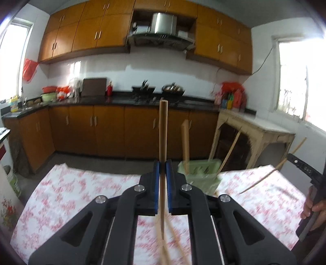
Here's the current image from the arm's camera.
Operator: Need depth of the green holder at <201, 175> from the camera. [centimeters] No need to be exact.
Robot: 29 cm
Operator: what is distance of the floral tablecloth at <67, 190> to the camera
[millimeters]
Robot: 308 mm
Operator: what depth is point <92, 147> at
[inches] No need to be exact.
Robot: 57 in
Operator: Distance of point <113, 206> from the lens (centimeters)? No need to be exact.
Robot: 6 cm
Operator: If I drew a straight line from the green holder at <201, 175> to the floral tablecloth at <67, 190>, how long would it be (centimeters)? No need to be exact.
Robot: 44 cm
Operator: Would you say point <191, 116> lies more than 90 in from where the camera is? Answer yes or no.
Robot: no
